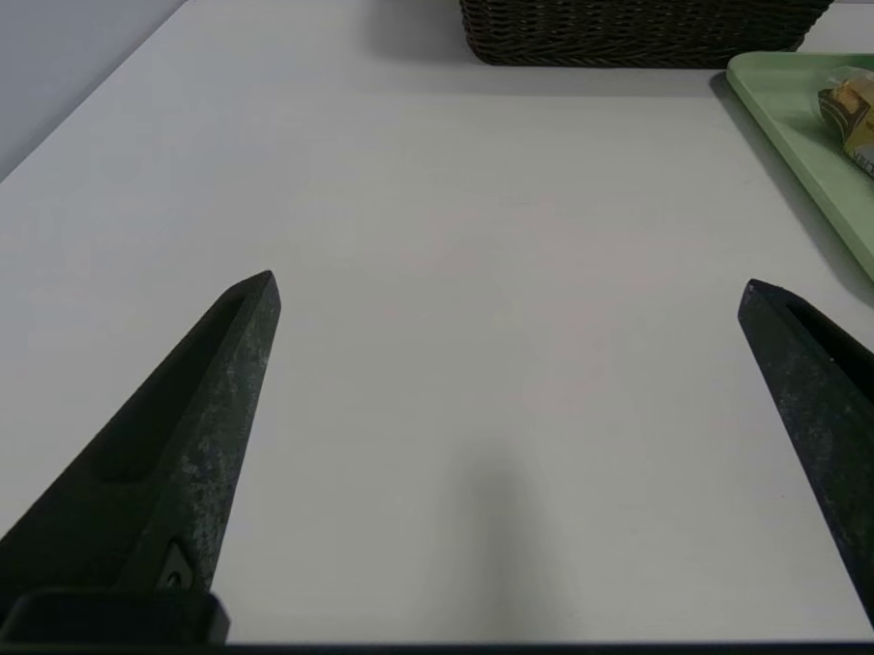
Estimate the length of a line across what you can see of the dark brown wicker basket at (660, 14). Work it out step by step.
Actual size ≈ 24.0 cm
Edges: (463, 14), (821, 14)
Size in the image = 821 − 463 = 358 px
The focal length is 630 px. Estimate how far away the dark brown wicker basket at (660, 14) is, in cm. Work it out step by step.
Distance = focal length × actual size / size in the image = 630 × 24.0 / 358 = 42.2 cm
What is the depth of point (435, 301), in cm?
26.4
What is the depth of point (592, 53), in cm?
44.0
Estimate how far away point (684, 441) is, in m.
0.213
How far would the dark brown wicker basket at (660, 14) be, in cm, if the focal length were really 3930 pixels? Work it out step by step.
Distance = focal length × actual size / size in the image = 3930 × 24.0 / 358 = 263.5 cm
